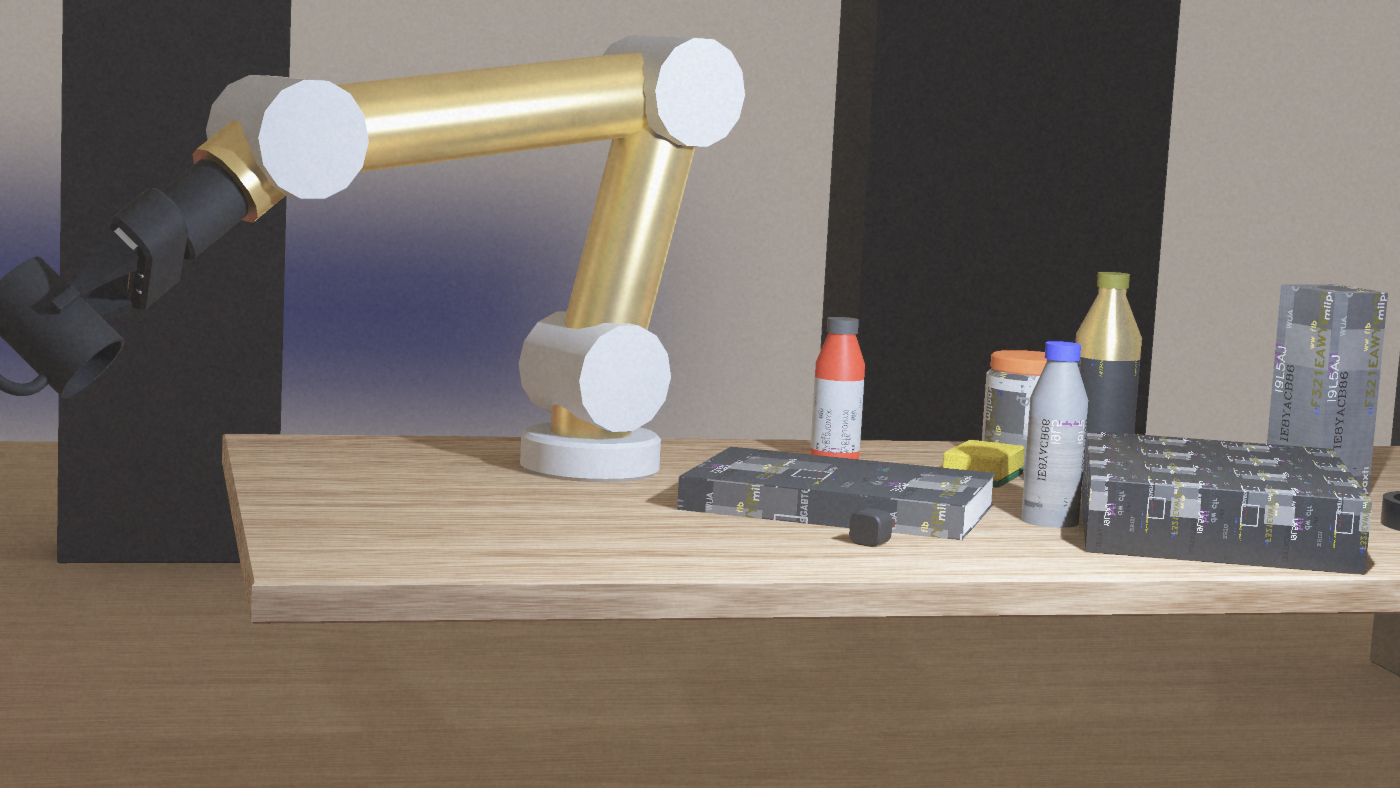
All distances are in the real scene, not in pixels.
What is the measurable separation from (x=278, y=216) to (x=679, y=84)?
2860 mm

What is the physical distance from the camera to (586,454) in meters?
2.042

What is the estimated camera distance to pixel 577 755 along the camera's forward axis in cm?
366.4

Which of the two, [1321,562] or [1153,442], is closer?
[1321,562]

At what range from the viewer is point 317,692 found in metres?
3.938

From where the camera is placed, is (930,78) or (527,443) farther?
(930,78)

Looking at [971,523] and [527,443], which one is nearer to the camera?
[971,523]

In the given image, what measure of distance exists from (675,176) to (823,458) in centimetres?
28.8

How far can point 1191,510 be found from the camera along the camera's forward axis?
1.842 meters

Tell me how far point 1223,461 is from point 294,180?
82.1cm

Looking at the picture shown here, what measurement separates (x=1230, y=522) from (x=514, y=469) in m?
0.648

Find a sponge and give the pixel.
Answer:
(987, 459)

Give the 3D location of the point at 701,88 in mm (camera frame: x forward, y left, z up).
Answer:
(2052, -1, 274)

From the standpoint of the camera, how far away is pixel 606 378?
204.1 centimetres

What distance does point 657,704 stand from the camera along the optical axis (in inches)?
156.39

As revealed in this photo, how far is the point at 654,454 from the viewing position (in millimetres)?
2082

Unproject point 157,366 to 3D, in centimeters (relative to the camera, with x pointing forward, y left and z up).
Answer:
(475.4, 112.7, 5.7)

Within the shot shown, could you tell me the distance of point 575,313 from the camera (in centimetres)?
207.2
